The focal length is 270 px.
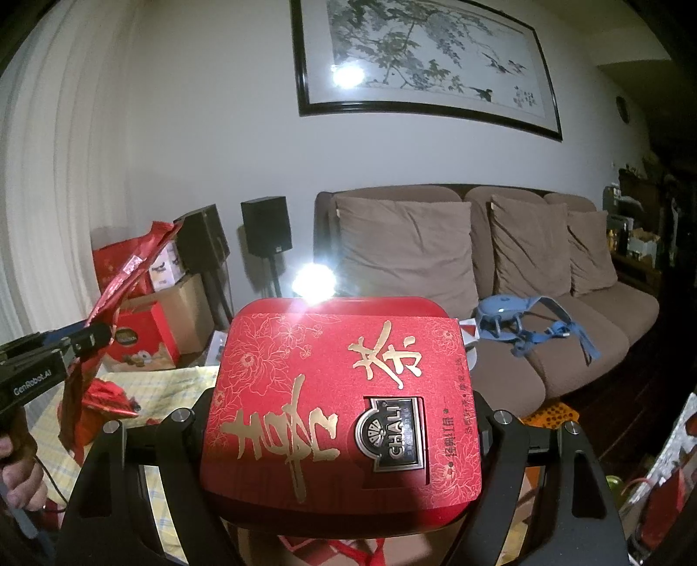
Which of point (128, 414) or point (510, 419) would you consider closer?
point (510, 419)

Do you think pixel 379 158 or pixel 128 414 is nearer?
pixel 128 414

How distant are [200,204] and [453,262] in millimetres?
1116

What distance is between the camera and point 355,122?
40.78 inches

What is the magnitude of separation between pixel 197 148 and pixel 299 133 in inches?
18.73

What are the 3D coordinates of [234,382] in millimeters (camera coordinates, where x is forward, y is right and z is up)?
(67, -30, -26)

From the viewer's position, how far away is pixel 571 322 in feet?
2.303

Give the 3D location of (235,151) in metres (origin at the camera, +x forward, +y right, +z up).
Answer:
(1.016, -0.475, 0.614)

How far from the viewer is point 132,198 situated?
3.227ft

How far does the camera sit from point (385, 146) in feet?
3.565

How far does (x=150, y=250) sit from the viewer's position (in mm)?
199

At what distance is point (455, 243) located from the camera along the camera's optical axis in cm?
95.7

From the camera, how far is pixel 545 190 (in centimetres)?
120.4

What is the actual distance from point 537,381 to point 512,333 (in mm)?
217

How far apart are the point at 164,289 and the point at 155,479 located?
0.739 meters

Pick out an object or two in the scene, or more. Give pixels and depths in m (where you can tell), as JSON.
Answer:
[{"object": "brown sofa", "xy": [566, 305]}, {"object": "wide red tea tin", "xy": [340, 392], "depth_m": 0.066}]

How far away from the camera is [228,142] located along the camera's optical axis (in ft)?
3.267

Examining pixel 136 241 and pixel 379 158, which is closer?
pixel 136 241
